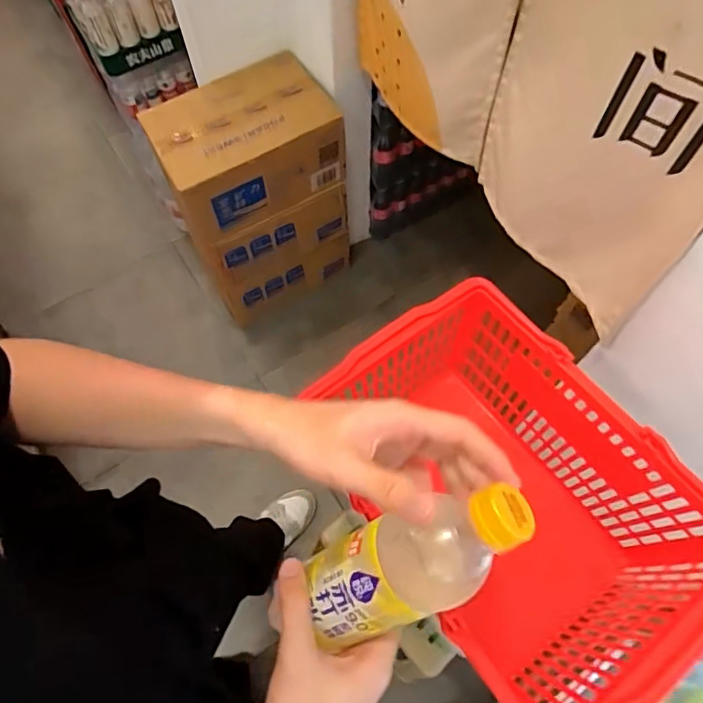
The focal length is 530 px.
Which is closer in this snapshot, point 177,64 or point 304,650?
point 304,650

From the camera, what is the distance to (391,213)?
1675 millimetres

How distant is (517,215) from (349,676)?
2.554ft

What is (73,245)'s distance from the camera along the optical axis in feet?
6.59

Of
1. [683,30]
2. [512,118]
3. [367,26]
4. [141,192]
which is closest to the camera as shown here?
[683,30]

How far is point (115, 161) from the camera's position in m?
1.92

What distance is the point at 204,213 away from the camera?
1.18m

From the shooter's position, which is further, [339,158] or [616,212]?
[339,158]

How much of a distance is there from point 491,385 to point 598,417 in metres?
0.17

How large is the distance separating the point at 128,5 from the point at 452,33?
1.07 meters

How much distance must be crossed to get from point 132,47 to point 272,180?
2.448 feet

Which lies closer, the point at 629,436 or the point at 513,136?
the point at 629,436

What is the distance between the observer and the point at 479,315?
680 millimetres

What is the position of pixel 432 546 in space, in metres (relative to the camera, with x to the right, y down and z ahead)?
(0.043, 0.105, 0.306)

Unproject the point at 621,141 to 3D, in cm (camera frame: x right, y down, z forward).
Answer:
(33.1, -26.3, 65.7)

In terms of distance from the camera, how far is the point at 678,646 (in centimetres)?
50.7

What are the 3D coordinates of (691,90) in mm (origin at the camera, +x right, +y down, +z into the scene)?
(356, -278, 559)

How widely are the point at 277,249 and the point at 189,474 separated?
2.110 ft

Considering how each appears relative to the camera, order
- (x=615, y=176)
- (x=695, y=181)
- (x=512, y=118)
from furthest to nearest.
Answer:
(x=512, y=118) → (x=615, y=176) → (x=695, y=181)

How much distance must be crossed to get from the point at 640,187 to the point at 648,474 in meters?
0.36

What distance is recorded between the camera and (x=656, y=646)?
51.1 cm

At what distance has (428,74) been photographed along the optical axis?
0.92 metres

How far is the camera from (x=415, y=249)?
1769mm
